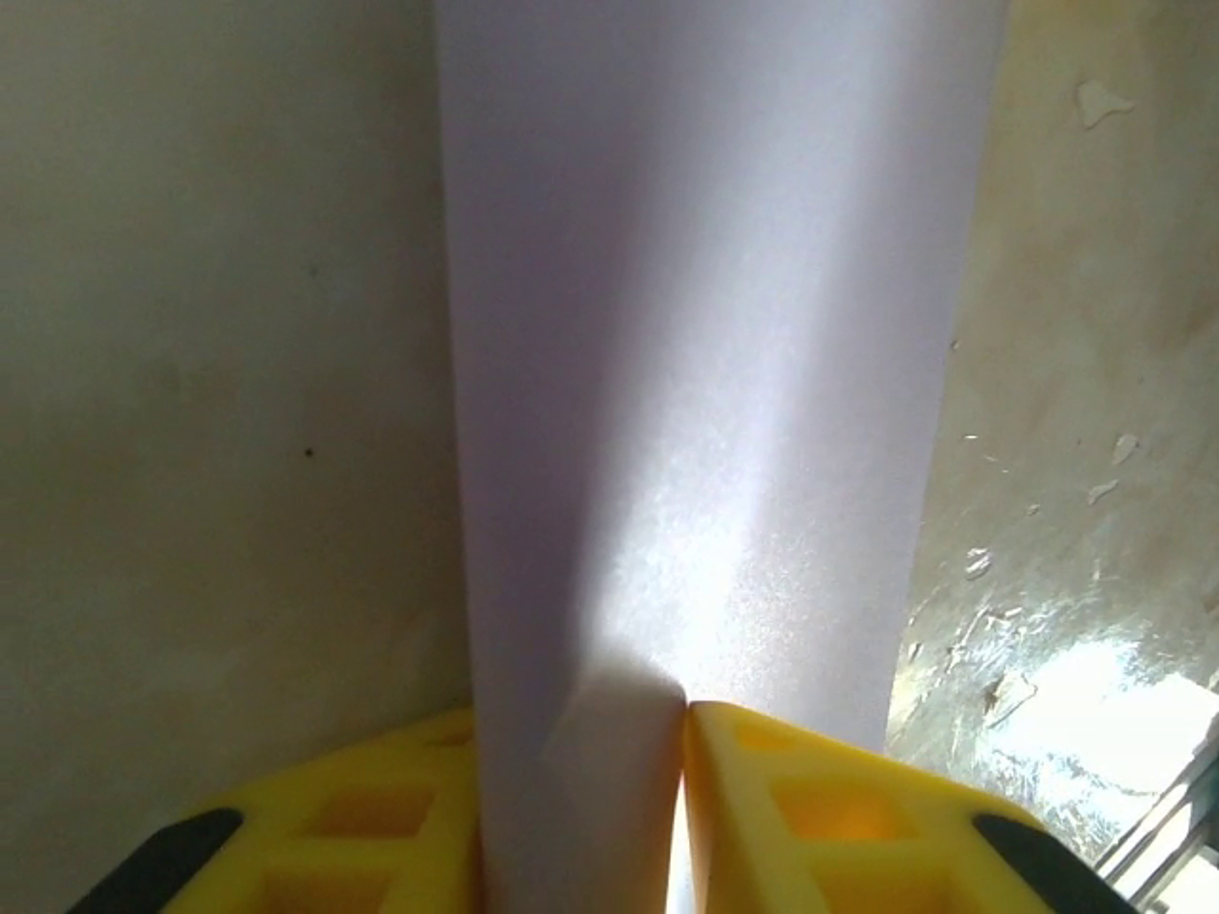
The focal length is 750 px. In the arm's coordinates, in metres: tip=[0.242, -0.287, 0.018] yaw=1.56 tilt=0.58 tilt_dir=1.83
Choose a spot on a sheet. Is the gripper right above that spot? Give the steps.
Sheet: at (707, 343)
Going straight down, the gripper lands at: (603, 736)
Gap right in the picture ≈ 0.012 m
Gap up in the picture ≈ 0.048 m
Picture right, in the arm's axes = (cos(yaw), sin(yaw)) = (cos(1.56), sin(1.56)) = (0.011, 1.000)
Picture up, in the arm's axes = (-sin(yaw), cos(yaw)) = (-1.000, 0.011)
Move = gap right * picture right + gap up * picture up = 0.012 * (0.011, 1.000) + 0.048 * (-1.000, 0.011) = (-0.048, 0.013) m
Target = tip + move = (0.242, -0.287) + (-0.048, 0.013) = (0.194, -0.274) m
Distance to move = sqrt((-0.048)^2 + 0.013^2) = 0.050 m
Lined up (within 0.02 m)? 0.050 >= 0.02, so no
